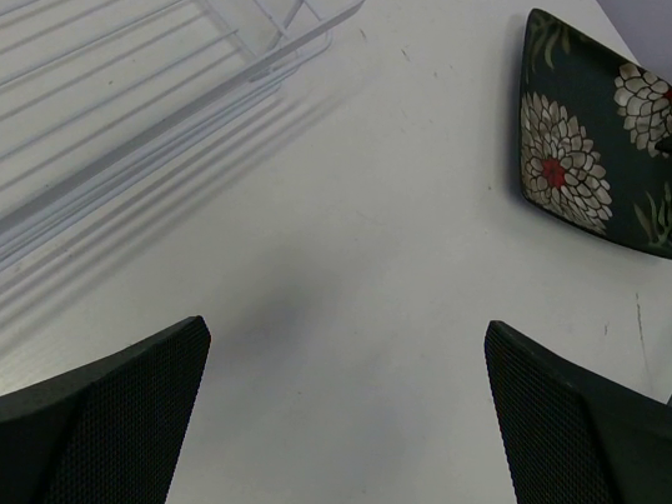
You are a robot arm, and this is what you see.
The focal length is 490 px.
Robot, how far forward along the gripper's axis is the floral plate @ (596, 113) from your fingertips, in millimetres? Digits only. 312
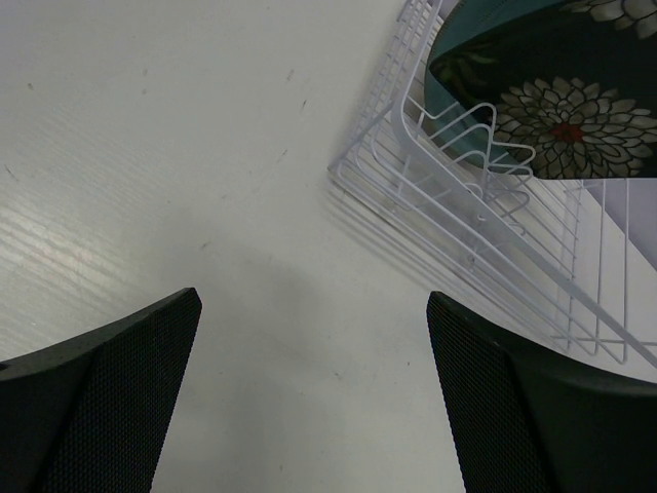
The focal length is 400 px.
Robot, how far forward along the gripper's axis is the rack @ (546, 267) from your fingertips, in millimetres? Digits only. 110
